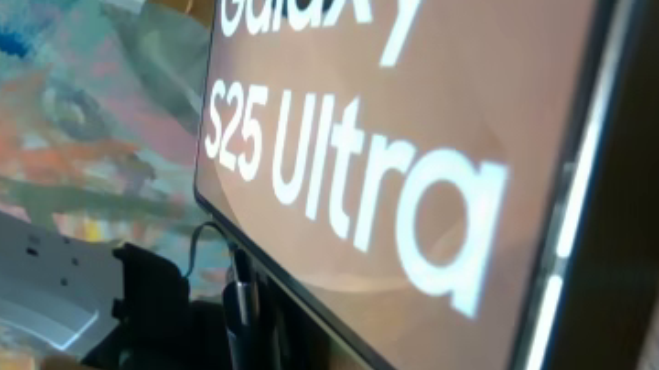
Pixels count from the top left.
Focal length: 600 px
distance from camera to the phone seen at (399, 162): 2 inches
point (240, 211) compared to point (30, 295), nearer: point (240, 211)
point (21, 99) or point (172, 359) in front: point (172, 359)
shallower of point (248, 198) and point (83, 76): point (248, 198)
point (248, 198)–point (30, 295) distance: 12 inches
